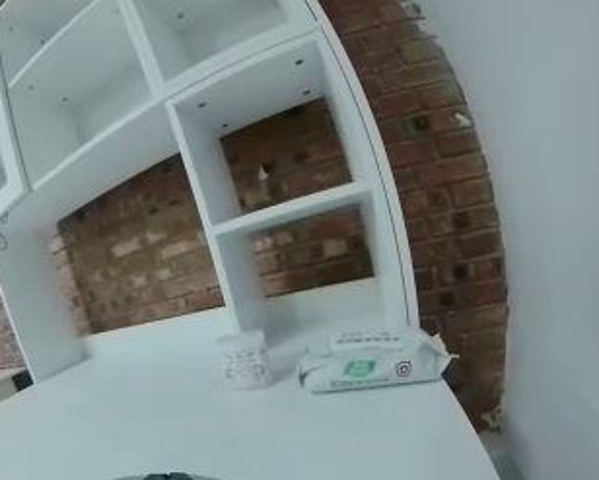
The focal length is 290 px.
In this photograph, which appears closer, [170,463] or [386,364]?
[170,463]

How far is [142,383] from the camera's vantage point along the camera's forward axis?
1.538 feet

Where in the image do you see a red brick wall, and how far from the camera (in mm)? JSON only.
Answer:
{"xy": [142, 247], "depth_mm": 812}

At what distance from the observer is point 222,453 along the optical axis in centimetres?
24.6

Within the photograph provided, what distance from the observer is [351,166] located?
2.142 feet

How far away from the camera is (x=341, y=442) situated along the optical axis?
25.4cm

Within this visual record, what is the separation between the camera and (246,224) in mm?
478

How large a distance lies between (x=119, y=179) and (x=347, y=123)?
0.59m

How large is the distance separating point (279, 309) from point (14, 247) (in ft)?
2.69

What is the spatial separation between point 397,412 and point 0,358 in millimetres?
1769

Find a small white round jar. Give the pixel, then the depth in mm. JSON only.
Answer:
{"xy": [242, 358], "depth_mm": 391}

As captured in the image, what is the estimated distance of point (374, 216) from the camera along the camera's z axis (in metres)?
0.51

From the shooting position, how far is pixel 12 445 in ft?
0.76

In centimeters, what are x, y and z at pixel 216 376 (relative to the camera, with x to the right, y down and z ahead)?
(-13.4, 23.6, 46.4)

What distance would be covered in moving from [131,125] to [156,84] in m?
0.09

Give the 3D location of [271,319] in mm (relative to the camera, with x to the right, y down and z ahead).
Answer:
(-61, 188, 698)

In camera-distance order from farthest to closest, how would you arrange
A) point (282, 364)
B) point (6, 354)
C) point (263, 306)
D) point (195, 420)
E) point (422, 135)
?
1. point (6, 354)
2. point (422, 135)
3. point (263, 306)
4. point (282, 364)
5. point (195, 420)

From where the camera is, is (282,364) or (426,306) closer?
(282,364)

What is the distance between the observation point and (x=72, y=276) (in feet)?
2.75
